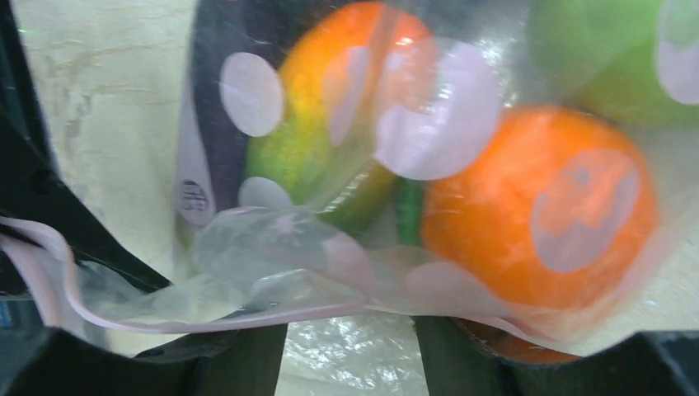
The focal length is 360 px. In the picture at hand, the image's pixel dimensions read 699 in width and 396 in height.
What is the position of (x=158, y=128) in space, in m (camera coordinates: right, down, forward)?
(-0.115, -0.043, 0.207)

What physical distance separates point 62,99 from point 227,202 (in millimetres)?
172

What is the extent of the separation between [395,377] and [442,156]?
125 mm

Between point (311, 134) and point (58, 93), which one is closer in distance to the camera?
point (311, 134)

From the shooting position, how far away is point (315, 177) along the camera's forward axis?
0.122 meters

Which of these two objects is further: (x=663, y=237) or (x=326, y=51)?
(x=663, y=237)

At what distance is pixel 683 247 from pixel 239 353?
0.173 metres

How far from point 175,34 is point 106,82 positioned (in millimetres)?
57

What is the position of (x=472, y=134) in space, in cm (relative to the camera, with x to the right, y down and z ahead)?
(3.5, -2.1, 10.8)

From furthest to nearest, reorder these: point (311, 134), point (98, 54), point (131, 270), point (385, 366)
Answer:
1. point (98, 54)
2. point (385, 366)
3. point (131, 270)
4. point (311, 134)

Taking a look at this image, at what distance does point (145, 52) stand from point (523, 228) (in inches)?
8.69

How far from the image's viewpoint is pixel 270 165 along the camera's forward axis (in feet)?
0.421

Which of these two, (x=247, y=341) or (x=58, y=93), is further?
(x=58, y=93)

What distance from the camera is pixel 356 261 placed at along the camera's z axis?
119mm

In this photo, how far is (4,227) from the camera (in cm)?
9.9

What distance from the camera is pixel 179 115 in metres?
0.203

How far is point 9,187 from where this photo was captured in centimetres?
9.7

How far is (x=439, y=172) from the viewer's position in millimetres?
110

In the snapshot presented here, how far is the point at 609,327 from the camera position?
153 millimetres

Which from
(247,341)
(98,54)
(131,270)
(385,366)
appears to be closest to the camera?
(247,341)

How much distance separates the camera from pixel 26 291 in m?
0.106

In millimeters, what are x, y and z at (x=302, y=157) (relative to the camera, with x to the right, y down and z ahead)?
(-18, -15, 123)

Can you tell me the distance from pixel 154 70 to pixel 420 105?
0.175 m
